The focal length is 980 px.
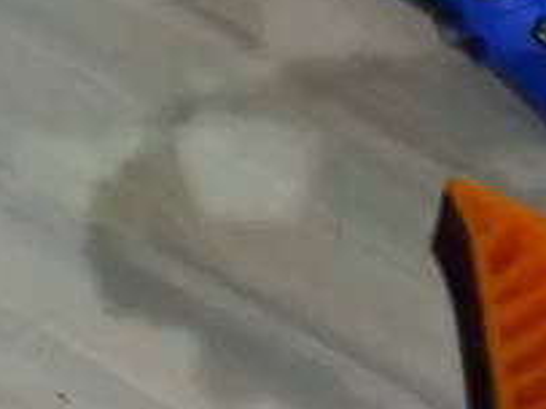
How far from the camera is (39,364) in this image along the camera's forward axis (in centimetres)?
41.6

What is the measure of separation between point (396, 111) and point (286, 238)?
0.069 m

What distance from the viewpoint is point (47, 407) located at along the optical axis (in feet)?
1.376

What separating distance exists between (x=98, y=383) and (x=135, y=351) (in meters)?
0.022

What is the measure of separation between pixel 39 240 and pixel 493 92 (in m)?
0.197

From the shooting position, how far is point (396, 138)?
410mm

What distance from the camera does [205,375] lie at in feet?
1.379

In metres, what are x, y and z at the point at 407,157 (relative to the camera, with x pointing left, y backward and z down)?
(-0.054, -0.411, -0.020)

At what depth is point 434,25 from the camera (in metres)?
0.402

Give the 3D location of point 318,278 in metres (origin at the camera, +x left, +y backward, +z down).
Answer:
(-0.018, -0.417, 0.031)

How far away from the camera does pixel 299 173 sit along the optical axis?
410 mm

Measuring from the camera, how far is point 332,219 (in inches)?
16.27

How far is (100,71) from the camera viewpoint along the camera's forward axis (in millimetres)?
400

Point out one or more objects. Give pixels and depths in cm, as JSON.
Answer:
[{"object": "chunky blue powered screwdriver", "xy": [525, 9], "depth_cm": 36.7}]
